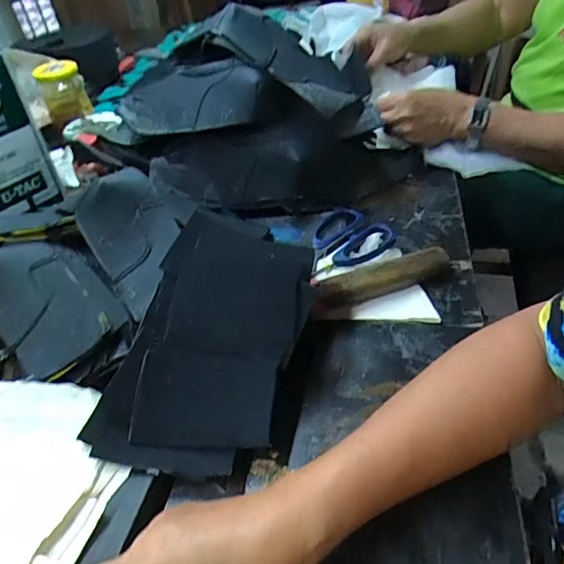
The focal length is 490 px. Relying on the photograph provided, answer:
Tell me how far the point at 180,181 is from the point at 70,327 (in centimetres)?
25.7

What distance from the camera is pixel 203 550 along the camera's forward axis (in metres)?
0.262

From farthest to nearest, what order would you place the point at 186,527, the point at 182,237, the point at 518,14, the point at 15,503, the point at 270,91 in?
the point at 518,14
the point at 270,91
the point at 182,237
the point at 15,503
the point at 186,527

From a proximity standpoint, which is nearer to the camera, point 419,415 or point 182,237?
point 419,415

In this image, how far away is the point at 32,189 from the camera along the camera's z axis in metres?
0.623

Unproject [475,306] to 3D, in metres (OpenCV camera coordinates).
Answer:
(0.193, 0.024, 0.486)

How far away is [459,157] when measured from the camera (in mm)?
674

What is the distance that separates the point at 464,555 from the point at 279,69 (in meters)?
0.500

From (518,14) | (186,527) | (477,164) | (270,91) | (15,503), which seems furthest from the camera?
(518,14)

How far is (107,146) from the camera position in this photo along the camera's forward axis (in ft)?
2.178

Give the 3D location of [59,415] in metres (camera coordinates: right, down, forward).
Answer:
(-0.178, 0.107, 0.391)

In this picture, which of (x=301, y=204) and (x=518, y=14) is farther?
(x=518, y=14)

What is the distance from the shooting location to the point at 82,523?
1.084 ft

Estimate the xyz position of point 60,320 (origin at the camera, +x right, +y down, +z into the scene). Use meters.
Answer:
(-0.198, 0.034, 0.435)

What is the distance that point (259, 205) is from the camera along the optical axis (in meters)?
0.599

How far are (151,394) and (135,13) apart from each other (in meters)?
2.534

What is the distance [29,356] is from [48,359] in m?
0.022

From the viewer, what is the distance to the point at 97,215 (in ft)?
1.559

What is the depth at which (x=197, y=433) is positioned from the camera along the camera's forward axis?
0.372 metres

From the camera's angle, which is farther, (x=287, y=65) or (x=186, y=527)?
(x=287, y=65)

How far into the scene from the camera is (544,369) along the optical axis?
12.25 inches

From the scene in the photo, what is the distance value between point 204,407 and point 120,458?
70 millimetres

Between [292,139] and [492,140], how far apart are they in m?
0.281
